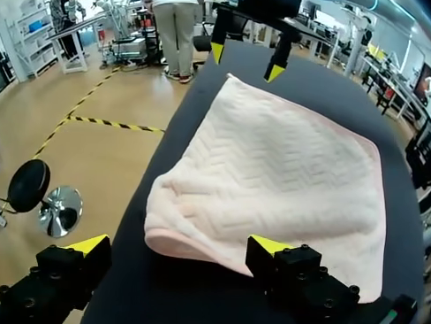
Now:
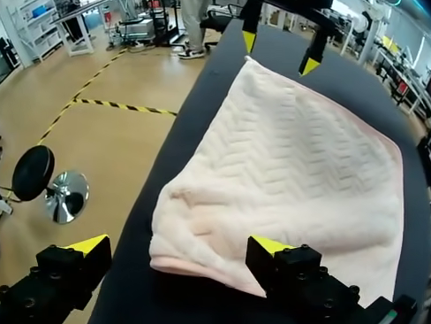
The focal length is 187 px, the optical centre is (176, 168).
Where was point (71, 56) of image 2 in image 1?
[66, 73]
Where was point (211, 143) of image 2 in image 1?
[196, 148]
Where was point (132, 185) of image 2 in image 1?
[124, 200]
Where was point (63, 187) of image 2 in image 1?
[57, 201]
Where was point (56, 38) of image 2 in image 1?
[51, 54]
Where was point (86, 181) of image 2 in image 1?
[79, 197]
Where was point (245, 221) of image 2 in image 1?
[226, 208]
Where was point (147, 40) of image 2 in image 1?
[139, 59]
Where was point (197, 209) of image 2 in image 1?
[184, 197]
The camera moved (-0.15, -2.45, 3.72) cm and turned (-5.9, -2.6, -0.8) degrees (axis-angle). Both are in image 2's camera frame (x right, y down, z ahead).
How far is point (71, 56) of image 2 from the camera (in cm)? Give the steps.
In image 1: (66, 73)
Lens distortion: too large to triangulate
Estimated depth: about 227.1 cm
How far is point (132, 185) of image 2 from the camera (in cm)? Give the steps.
In image 1: (124, 200)
Lens distortion: small
Without the rotation = (124, 200) rotated by (5.9, 2.6, 0.8) degrees = (133, 180)
Shift in y = 180 - 185 = -5 px, too small to triangulate
Estimated depth: about 110.3 cm
